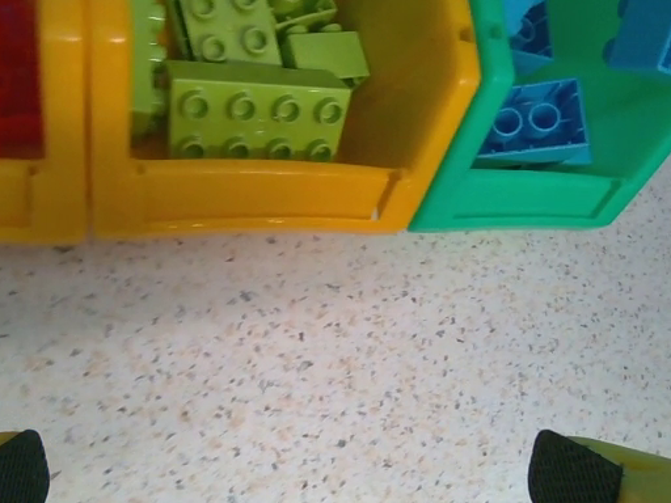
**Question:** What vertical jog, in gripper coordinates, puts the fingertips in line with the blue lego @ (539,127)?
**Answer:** 3 cm up

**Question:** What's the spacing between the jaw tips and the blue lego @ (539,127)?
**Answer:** 20 cm

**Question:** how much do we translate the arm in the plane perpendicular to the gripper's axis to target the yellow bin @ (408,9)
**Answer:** 4 cm to the right, 7 cm up

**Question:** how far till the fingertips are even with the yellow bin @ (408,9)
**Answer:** 14 cm

